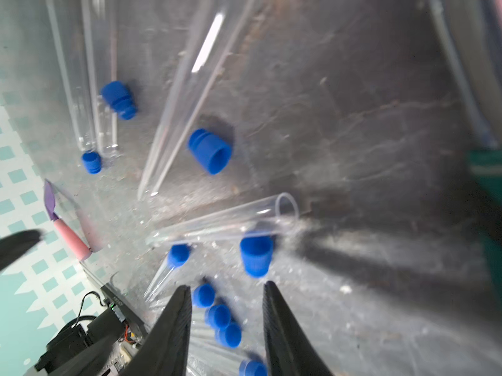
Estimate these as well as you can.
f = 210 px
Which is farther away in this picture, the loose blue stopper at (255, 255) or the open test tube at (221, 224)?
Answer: The open test tube, by depth.
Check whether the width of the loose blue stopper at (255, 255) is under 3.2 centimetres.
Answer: Yes.
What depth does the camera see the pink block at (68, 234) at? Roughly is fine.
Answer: Roughly 0.45 metres from the viewpoint.
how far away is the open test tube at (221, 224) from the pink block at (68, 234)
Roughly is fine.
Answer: ~0.47 metres
